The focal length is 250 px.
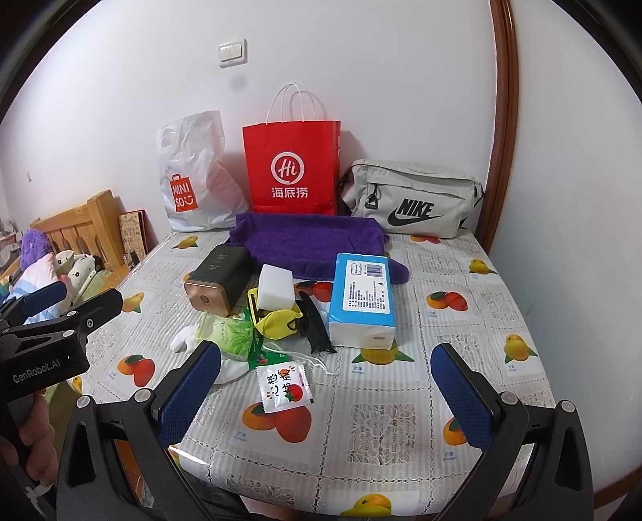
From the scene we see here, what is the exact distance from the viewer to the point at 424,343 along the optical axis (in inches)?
13.54

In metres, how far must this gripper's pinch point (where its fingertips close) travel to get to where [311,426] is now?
0.185

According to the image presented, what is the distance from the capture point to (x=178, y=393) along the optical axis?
0.067 m

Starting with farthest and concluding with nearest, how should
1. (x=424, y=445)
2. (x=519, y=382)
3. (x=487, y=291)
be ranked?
(x=487, y=291) → (x=519, y=382) → (x=424, y=445)

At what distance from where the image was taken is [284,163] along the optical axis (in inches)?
22.04

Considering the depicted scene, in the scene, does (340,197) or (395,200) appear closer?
(395,200)

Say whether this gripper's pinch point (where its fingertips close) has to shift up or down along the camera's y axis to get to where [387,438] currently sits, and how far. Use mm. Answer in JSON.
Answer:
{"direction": "down", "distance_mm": 153}

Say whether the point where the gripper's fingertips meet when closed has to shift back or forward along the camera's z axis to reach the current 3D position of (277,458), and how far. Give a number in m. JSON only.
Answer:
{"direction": "forward", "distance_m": 0.082}

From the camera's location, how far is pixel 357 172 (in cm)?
57.9

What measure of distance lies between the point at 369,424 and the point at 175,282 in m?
0.457

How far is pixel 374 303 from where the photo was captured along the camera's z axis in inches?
13.10

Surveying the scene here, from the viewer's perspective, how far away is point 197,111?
22.72 inches

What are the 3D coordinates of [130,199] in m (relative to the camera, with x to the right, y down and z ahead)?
(-0.824, -0.308, 0.762)

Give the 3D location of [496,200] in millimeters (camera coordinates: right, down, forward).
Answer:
(537, -226, 622)

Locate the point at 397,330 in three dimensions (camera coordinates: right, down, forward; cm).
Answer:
(11.1, 9.1, 36.9)

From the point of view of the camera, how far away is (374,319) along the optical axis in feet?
1.026

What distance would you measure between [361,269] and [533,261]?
1.619 feet

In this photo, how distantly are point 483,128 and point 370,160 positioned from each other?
399mm

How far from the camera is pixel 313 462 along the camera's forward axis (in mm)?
209

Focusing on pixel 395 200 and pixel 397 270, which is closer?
pixel 397 270

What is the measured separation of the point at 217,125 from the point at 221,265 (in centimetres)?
37.5

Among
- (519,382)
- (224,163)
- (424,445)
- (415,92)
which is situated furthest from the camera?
(224,163)

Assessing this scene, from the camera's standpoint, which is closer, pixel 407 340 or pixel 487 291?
pixel 407 340

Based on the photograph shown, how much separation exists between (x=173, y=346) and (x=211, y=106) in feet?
2.242

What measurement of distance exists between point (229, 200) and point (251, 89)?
34.4 centimetres

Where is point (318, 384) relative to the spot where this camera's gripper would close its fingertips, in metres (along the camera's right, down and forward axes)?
(-0.011, 0.106, 0.165)

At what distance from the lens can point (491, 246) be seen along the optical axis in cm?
69.6
